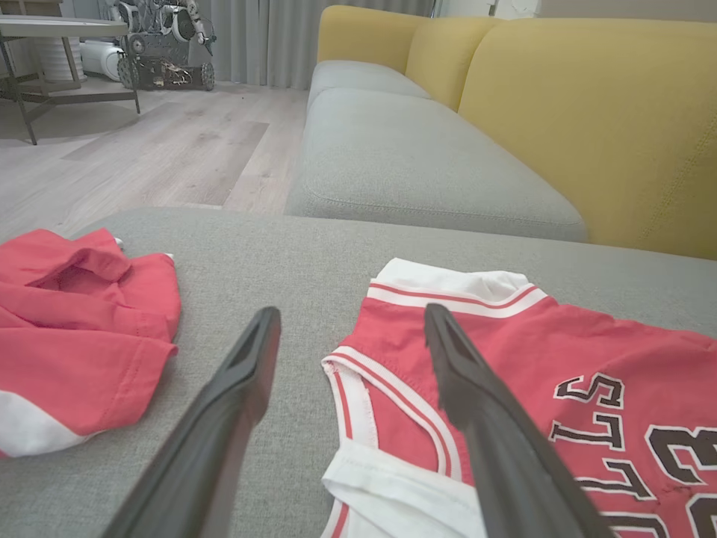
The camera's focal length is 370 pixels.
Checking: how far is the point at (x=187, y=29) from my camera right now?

around 280 centimeters

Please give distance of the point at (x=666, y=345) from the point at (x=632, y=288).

around 13 centimeters

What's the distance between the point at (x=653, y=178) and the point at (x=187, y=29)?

around 330 centimeters

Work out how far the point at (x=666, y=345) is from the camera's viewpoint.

around 28 centimeters

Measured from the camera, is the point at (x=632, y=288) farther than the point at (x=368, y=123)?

no

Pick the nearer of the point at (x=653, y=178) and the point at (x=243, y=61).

the point at (x=653, y=178)

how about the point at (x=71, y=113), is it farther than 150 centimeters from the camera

yes

